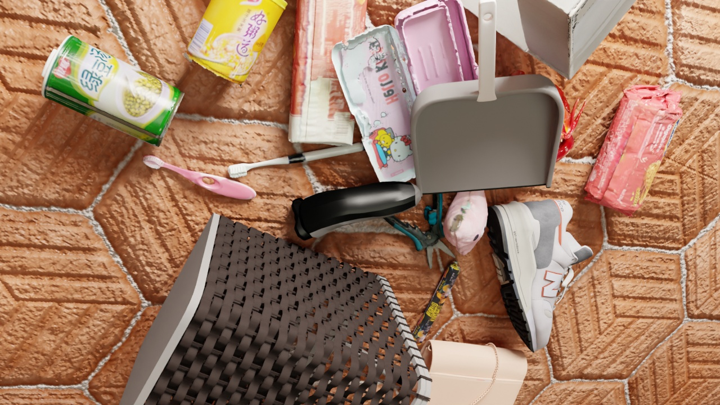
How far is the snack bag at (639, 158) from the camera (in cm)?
68.8
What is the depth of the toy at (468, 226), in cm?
68.4
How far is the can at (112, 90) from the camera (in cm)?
53.0
